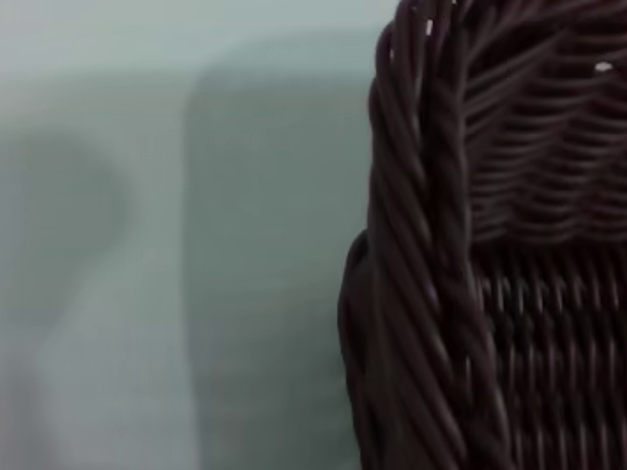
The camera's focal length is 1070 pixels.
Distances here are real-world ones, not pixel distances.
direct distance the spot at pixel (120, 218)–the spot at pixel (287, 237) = 2 inches
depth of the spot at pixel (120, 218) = 12 inches
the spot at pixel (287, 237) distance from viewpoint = 13 inches
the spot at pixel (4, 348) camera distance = 11 inches
